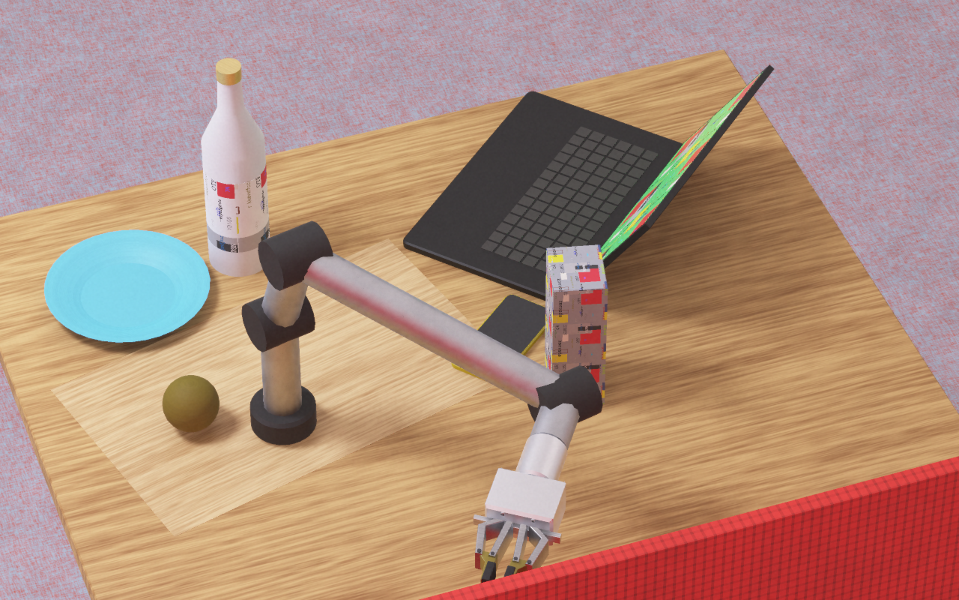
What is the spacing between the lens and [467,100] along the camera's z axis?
6.140 metres

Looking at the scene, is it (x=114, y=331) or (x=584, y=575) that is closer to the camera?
(x=584, y=575)

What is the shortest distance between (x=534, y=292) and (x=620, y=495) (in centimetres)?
34.6

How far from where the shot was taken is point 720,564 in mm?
3997

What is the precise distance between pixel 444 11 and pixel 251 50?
1.115 ft

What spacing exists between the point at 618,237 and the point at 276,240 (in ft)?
1.791

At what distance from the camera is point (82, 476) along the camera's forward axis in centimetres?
429.8

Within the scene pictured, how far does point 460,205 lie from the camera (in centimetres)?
462.5

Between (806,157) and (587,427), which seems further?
(806,157)

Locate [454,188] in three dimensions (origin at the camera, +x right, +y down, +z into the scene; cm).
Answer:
(-3.1, -13.9, 464.9)

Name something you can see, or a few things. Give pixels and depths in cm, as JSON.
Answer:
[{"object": "ball", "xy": [190, 403], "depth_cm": 430.5}, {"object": "plate", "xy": [126, 286], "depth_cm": 453.0}]

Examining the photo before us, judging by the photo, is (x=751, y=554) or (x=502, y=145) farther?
(x=502, y=145)

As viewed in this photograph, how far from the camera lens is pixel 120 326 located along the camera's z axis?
4.477 metres

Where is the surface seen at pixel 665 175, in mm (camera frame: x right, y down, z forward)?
(229, -154, 4580)

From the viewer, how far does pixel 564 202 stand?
4.628 m

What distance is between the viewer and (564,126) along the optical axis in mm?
4736

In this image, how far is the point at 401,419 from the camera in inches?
171.88

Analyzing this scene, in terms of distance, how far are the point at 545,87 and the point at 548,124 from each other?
143.1 centimetres
